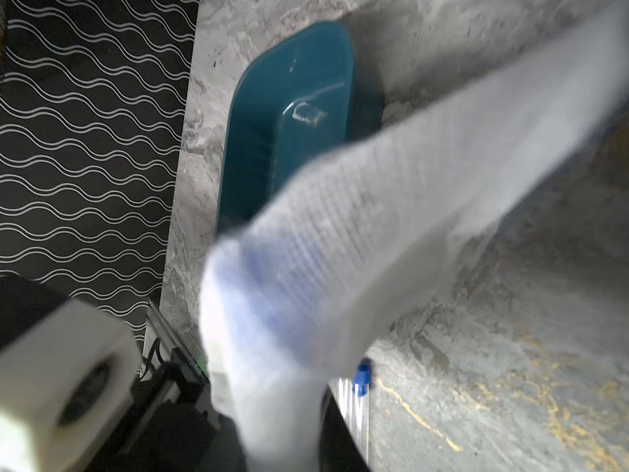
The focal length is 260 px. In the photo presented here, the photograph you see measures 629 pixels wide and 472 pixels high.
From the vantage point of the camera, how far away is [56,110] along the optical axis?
445mm

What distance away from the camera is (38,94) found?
0.423 meters

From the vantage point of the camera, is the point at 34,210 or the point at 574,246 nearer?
the point at 574,246

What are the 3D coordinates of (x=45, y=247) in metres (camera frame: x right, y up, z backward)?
(-0.527, -0.021, -0.465)

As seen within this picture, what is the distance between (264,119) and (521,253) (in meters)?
0.264

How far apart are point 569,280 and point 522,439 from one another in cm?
8.8

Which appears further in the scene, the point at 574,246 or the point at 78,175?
the point at 78,175

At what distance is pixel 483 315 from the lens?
18.1 cm

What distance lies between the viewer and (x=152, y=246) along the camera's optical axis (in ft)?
2.004

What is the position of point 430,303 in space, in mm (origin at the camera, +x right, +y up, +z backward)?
(82, -45, -201)

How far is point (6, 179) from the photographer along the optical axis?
41.1cm

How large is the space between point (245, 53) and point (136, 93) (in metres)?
0.313

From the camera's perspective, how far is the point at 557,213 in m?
0.161

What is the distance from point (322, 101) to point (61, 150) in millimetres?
528

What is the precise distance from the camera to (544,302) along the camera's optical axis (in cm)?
16.2

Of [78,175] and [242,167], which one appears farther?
[78,175]

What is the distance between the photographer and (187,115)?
534 mm
